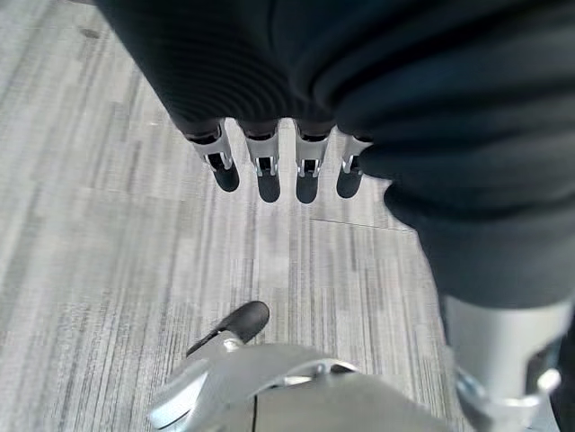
is the spot at (401, 373) further away than 1.1 m from cam no
What's the camera's distance to the spot at (119, 324)? 0.512 m
For the spot at (158, 361) and the spot at (164, 418), which is farther from the camera? the spot at (158, 361)
Which is closest to the camera between the spot at (349, 166) and the spot at (17, 384)? the spot at (349, 166)
Estimate the camera's range to the spot at (48, 129). 0.564 m
